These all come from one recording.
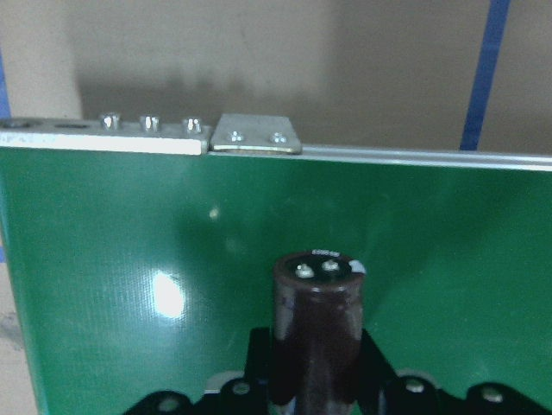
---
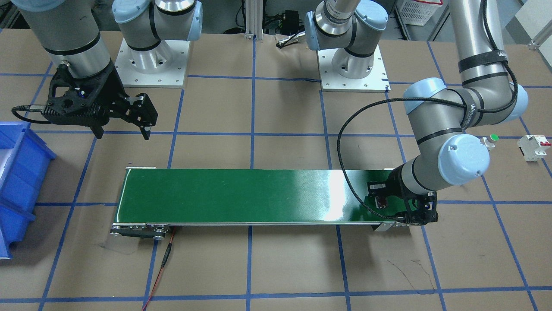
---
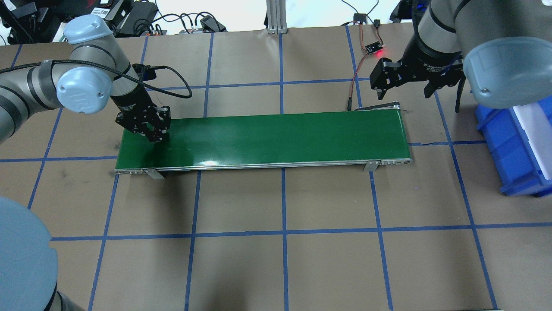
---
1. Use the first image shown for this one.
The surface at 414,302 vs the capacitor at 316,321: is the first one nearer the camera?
No.
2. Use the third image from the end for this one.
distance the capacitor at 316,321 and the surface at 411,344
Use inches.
3.0 inches.
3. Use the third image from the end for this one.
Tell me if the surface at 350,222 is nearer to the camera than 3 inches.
No.
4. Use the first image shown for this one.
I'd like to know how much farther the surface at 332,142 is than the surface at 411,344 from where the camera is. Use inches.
1.4 inches.
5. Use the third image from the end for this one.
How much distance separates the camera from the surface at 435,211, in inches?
6.2 inches.
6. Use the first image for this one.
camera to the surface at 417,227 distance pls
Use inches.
6.3 inches.
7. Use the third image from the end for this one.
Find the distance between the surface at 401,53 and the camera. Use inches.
7.9 inches.
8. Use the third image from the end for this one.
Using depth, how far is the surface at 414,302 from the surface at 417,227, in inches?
1.4 inches.
